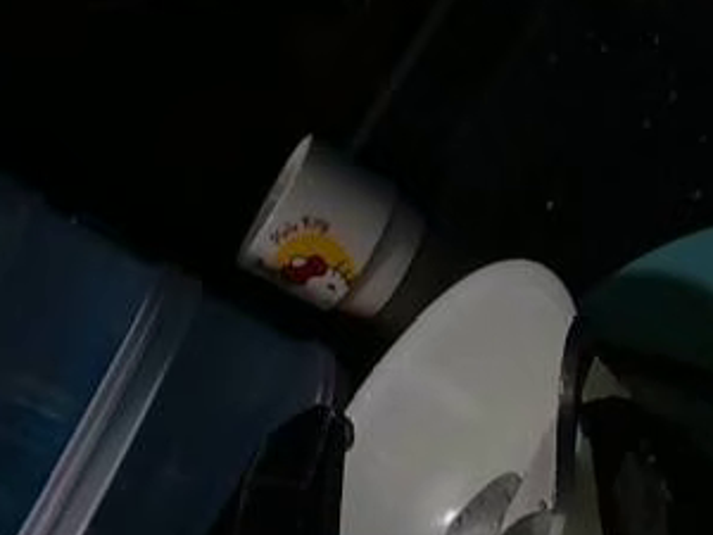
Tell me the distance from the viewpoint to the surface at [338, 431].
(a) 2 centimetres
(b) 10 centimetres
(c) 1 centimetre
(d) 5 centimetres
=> (b) 10 centimetres
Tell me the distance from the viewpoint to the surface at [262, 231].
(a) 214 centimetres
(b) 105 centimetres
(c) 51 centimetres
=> (c) 51 centimetres
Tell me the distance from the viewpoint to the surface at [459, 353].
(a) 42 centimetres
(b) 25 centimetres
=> (b) 25 centimetres
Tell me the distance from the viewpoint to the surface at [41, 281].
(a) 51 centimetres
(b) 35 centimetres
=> (a) 51 centimetres
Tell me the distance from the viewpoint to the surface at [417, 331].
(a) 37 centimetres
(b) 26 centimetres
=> (b) 26 centimetres
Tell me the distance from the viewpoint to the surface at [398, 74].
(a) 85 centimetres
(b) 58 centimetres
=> (b) 58 centimetres
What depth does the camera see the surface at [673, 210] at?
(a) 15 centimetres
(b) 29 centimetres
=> (b) 29 centimetres
